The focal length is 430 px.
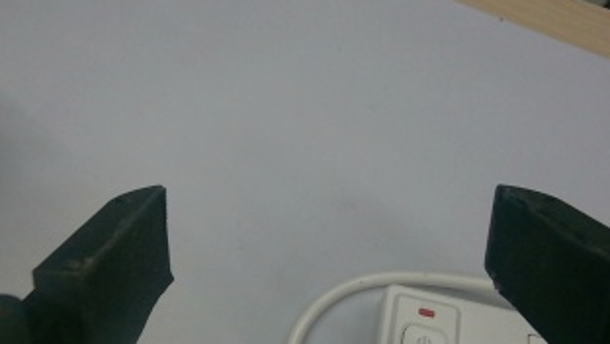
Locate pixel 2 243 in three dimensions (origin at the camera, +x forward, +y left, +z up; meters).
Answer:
(0.243, 0.179, -0.042)

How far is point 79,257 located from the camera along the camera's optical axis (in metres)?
0.065

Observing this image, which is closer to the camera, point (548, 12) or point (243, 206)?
point (243, 206)

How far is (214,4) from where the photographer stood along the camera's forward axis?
378 mm

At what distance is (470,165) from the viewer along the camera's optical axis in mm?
263

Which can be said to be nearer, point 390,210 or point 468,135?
point 390,210

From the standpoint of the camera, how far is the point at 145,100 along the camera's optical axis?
1.011ft

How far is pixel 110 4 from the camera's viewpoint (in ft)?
1.264

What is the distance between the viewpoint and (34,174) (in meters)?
0.272

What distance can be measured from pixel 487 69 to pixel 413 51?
55 mm

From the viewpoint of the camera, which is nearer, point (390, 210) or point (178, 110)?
point (390, 210)

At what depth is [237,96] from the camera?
30.7cm

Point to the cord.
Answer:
(300,331)

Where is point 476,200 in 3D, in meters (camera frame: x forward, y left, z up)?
(0.248, -0.098, -0.017)

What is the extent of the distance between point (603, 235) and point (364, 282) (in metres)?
0.148

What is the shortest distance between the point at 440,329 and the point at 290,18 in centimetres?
27.5

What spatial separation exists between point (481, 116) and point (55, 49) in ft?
1.113

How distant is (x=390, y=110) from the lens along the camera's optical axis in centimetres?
29.2
